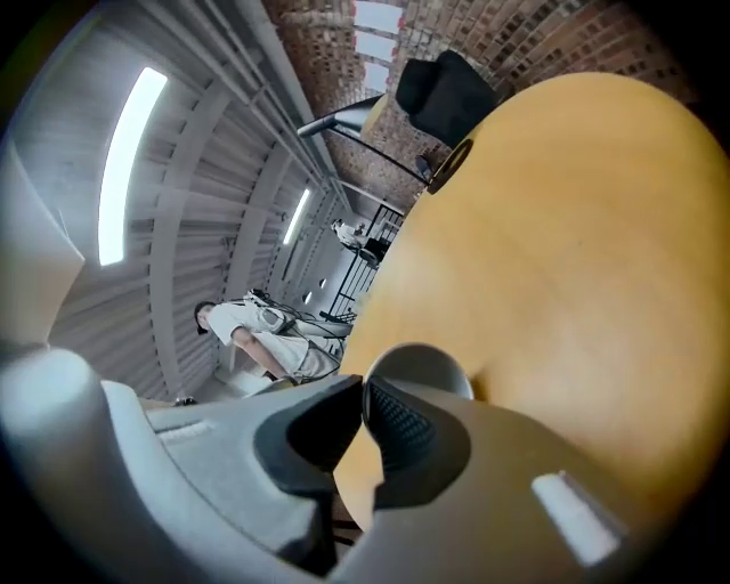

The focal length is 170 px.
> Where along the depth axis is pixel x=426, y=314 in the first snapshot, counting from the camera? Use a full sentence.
In camera coordinates, pixel x=426, y=314 in the first snapshot has a depth of 25.2cm.
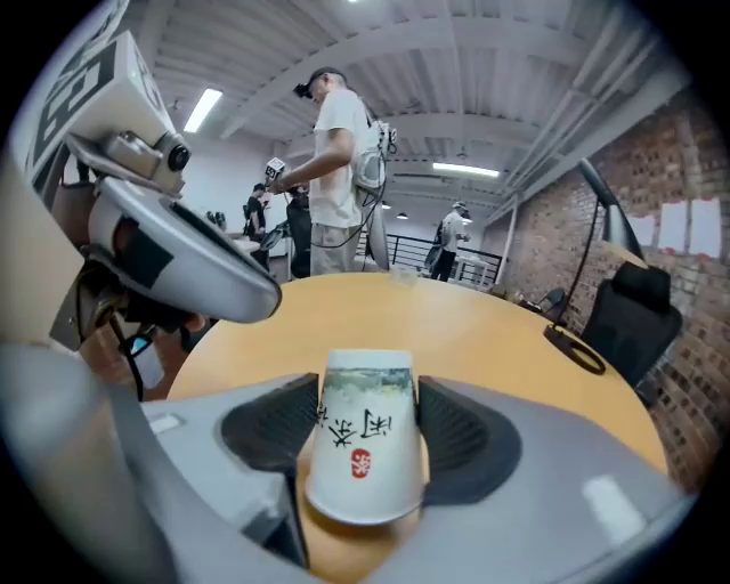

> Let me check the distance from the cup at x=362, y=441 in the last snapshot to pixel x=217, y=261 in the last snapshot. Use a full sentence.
The distance separating the cup at x=362, y=441 in the last snapshot and pixel x=217, y=261 in the last snapshot is roughly 10.8cm.
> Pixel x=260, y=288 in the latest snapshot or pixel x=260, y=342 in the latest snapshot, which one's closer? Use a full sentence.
Weighing pixel x=260, y=342 in the latest snapshot against pixel x=260, y=288 in the latest snapshot for camera distance, the nearer is pixel x=260, y=288 in the latest snapshot.
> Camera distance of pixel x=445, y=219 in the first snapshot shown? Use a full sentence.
Looking through the camera, pixel x=445, y=219 in the first snapshot shown is about 33.4cm away.
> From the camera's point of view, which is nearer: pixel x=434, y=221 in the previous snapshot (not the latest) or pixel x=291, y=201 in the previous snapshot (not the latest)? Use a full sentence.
In the depth comparison of pixel x=434, y=221 in the previous snapshot (not the latest) and pixel x=291, y=201 in the previous snapshot (not the latest), the closer one is pixel x=434, y=221 in the previous snapshot (not the latest).
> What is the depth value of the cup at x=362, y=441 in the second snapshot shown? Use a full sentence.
The picture puts the cup at x=362, y=441 in the second snapshot shown at a depth of 6.8cm.
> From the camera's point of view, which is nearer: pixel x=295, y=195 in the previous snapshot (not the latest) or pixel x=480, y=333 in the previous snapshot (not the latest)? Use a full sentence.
Of pixel x=295, y=195 in the previous snapshot (not the latest) and pixel x=480, y=333 in the previous snapshot (not the latest), the shallower in depth is pixel x=480, y=333 in the previous snapshot (not the latest).
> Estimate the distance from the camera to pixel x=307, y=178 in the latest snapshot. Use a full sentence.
Along the camera's viewing axis, pixel x=307, y=178 in the latest snapshot is 72.3cm out.
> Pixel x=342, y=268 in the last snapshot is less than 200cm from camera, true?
Yes.
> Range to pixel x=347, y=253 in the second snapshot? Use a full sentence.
Pixel x=347, y=253 in the second snapshot lies at roughly 102.4cm from the camera.
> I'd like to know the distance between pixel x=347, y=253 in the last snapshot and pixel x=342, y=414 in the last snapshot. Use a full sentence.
A string stretched from pixel x=347, y=253 in the last snapshot to pixel x=342, y=414 in the last snapshot would measure 99.6cm.
